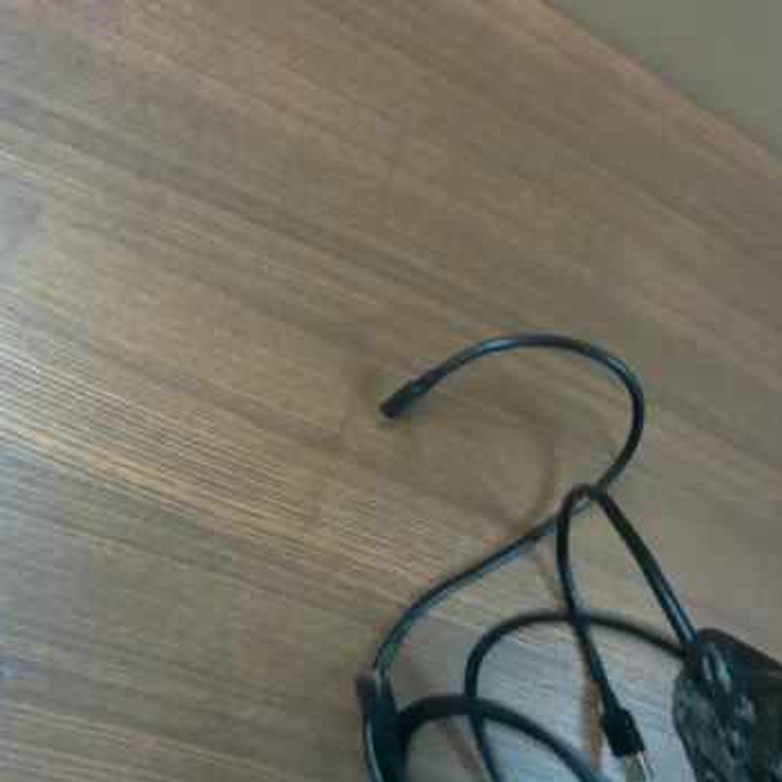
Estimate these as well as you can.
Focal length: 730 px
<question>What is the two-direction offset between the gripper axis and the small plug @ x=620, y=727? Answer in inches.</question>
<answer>5.4 inches right, 8.8 inches down</answer>
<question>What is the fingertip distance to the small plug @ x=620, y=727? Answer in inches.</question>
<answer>12.5 inches</answer>
